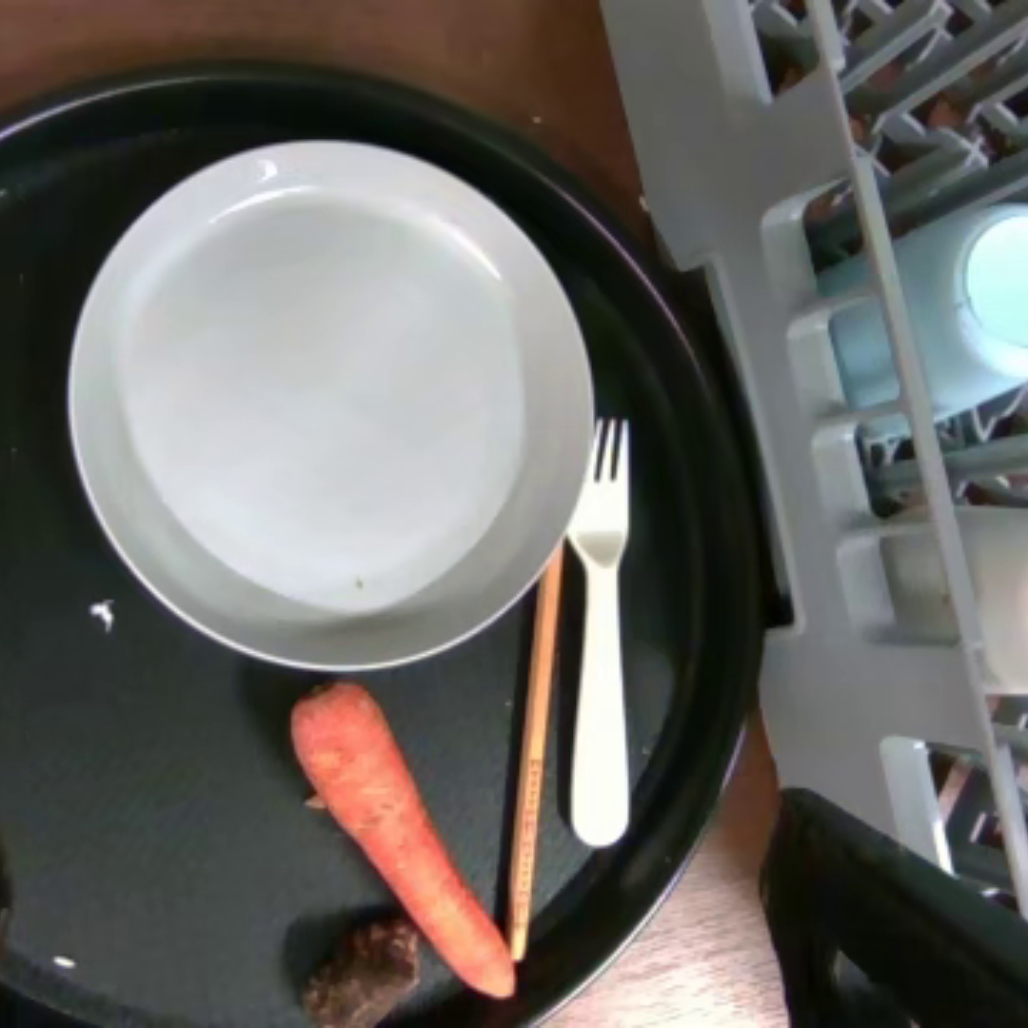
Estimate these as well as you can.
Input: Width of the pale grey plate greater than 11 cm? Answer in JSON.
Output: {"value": true}
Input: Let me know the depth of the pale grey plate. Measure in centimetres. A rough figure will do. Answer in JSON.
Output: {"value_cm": 34}
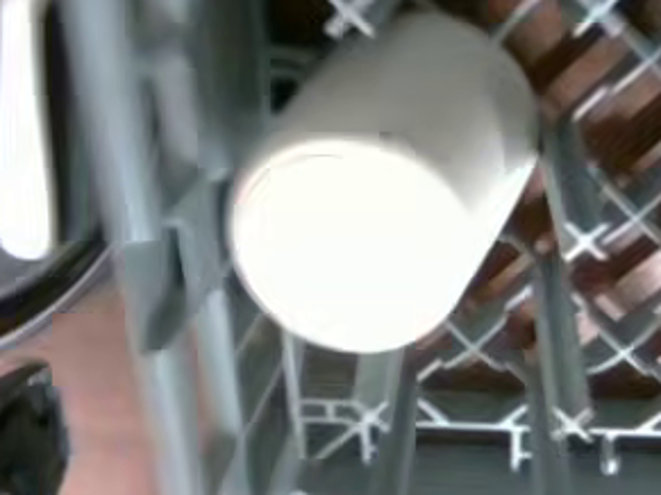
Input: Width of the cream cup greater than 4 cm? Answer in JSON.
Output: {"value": true}
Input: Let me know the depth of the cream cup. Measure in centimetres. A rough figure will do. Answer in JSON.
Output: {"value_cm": 16}
